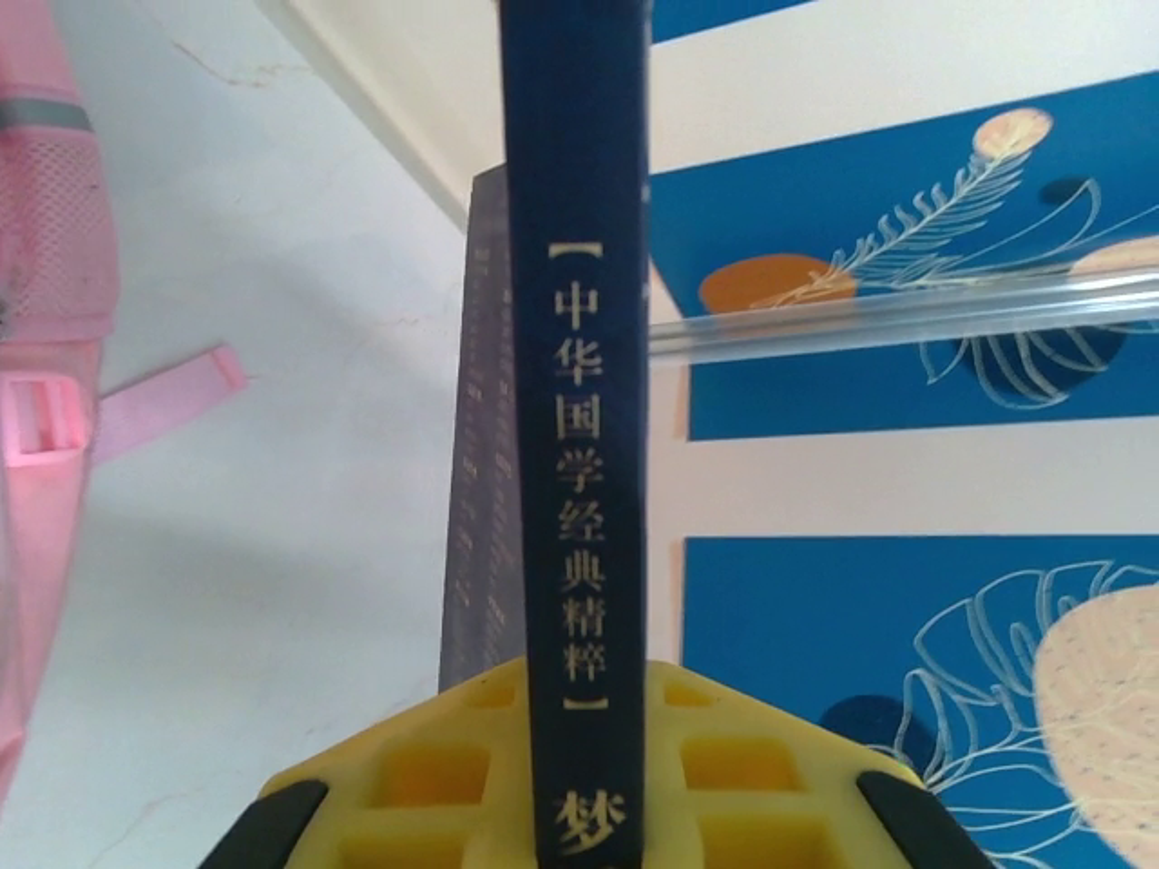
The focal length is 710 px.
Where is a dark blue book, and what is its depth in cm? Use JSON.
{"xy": [573, 53], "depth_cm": 4.6}
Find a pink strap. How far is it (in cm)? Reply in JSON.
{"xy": [174, 397], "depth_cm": 35.5}
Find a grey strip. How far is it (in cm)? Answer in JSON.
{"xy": [58, 113], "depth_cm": 26.3}
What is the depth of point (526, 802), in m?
0.061
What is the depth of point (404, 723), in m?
0.073
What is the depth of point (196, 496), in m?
0.364
